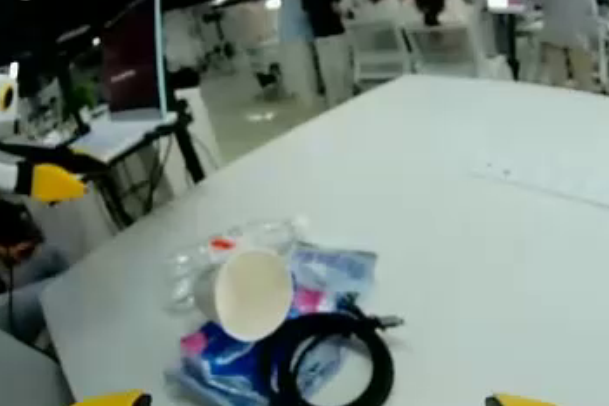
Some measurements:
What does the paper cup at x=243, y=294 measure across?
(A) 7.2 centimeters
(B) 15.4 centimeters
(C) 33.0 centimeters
A
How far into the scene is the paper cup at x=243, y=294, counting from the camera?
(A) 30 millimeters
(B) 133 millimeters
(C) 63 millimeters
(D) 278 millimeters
D
